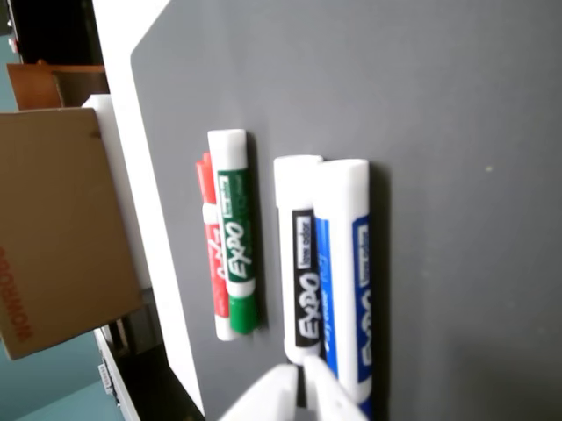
toward the red marker seen at (225, 333), the camera-relative depth direction for the brown cardboard box seen at (68, 282): closer
Sliding the green marker seen at (226, 144) over to the brown cardboard box seen at (68, 282) would move it in the image in this vertical direction: down.
Horizontal move in the image needed to bring the red marker seen at (225, 333) to the blue marker seen at (342, 179): right.
In this photo, the way the blue marker seen at (342, 179) must go, left or right, to reach the brown cardboard box seen at (68, 282) is left.
Taking the blue marker seen at (342, 179) as reference, the green marker seen at (226, 144) appears on the left side in the photo.
